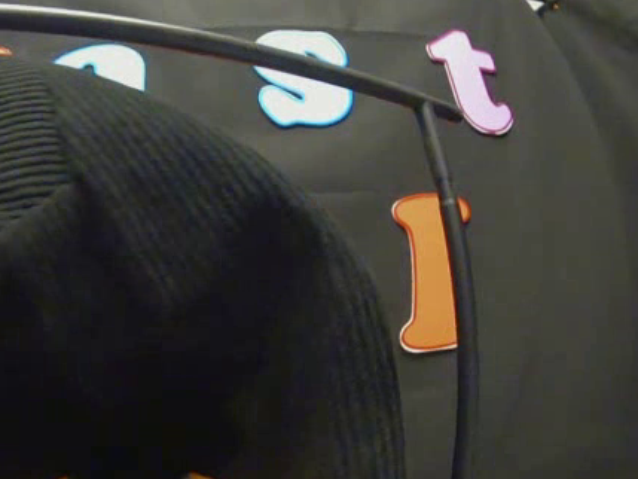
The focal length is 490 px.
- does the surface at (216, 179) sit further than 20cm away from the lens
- no
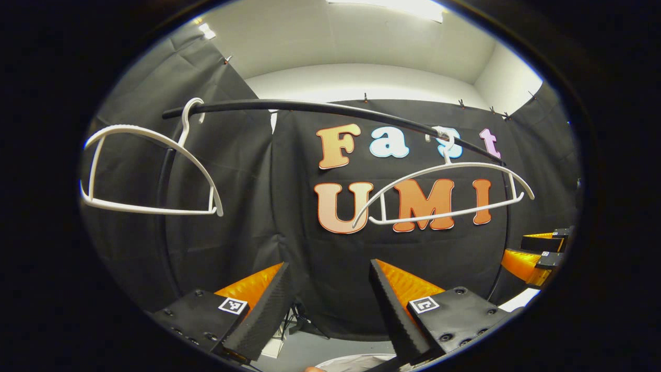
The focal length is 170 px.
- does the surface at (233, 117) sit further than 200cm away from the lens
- no
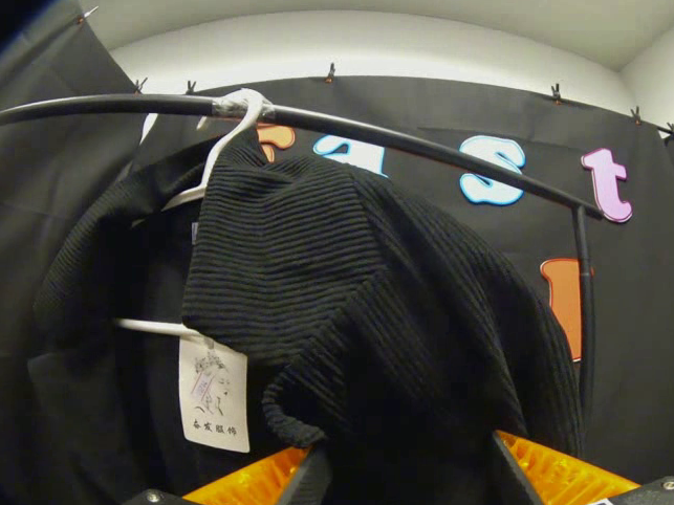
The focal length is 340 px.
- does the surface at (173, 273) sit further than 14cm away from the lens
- yes
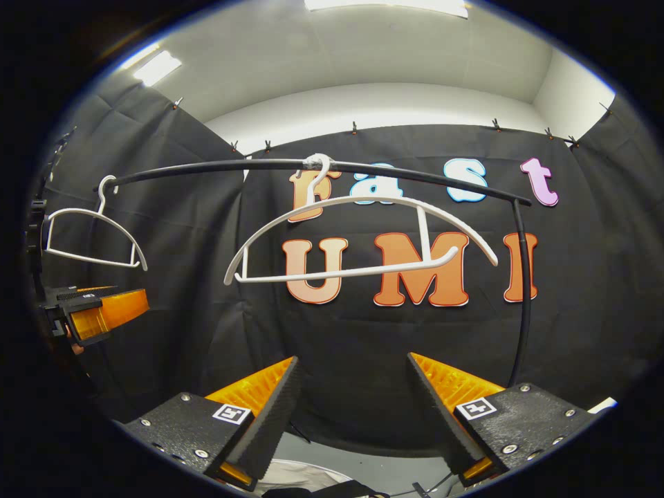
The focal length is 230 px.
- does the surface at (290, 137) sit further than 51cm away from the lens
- yes
